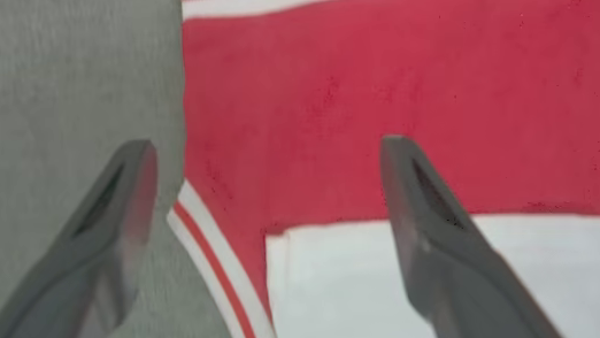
**Question:** How far is the surface at (598,15) from where the picture was taken? [cm]
**Answer:** roughly 23.4 cm

**Question:** Could you work out the distance between the surface at (274,324) and the surface at (250,150)? [cm]
**Answer:** roughly 6.3 cm

**Question:** Depth estimate for the surface at (237,94), please. [cm]
**Answer:** roughly 21.6 cm

**Question:** What's the camera depth reading for the surface at (250,150)? [cm]
**Answer:** roughly 21.6 cm

**Question:** How much distance lies between the surface at (237,94) and the surface at (284,193), point to point? [cm]
**Answer:** roughly 4.1 cm

**Question:** distance from camera to the surface at (274,324)? [cm]
**Answer:** roughly 21.5 cm

